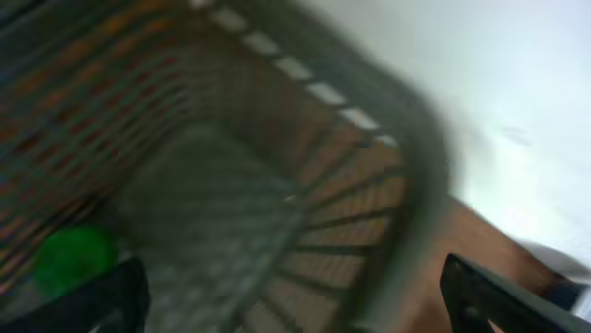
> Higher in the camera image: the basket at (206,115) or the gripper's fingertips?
the basket at (206,115)
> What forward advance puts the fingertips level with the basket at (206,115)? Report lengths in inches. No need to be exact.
about 13 inches
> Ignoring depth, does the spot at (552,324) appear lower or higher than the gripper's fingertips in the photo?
lower
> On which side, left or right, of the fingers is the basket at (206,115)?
left
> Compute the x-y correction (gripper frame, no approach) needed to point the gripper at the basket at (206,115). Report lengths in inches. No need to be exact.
5 inches left, 2 inches down
